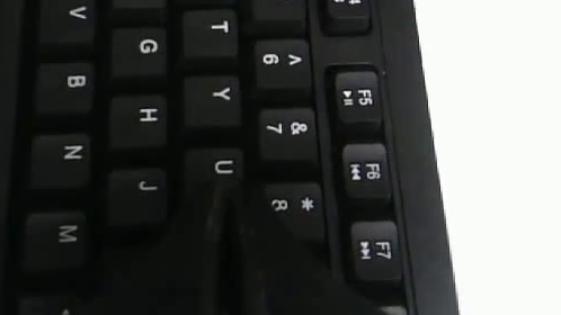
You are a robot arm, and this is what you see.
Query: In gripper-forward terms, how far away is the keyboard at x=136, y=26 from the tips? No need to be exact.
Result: 5 centimeters more.
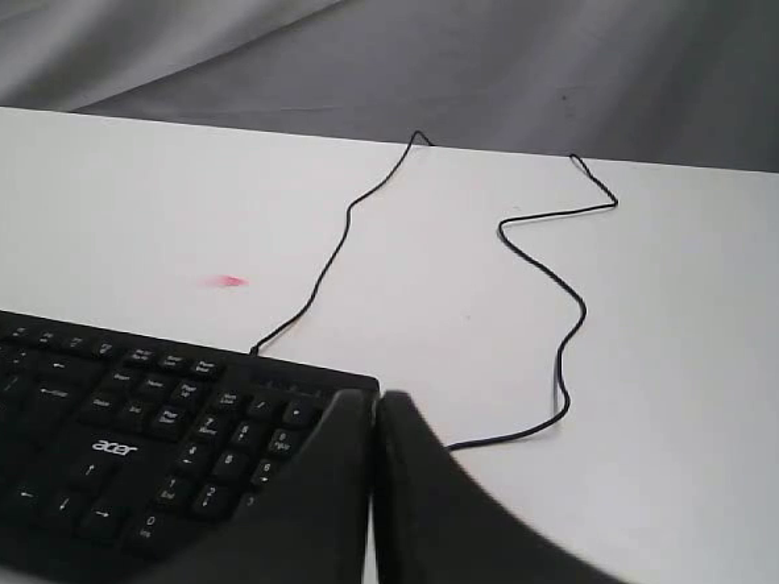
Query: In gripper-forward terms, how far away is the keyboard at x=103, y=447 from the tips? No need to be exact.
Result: 17 centimeters more.
